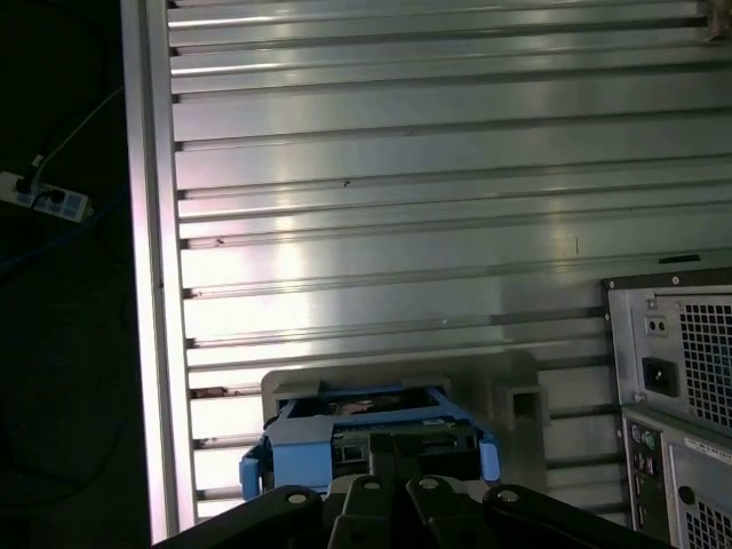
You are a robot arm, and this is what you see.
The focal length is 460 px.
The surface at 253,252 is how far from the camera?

About 14 in.

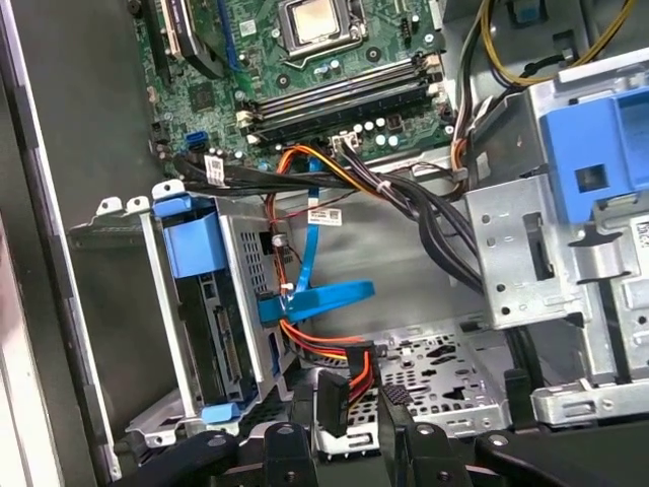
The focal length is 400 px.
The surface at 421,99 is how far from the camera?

About 12 in.

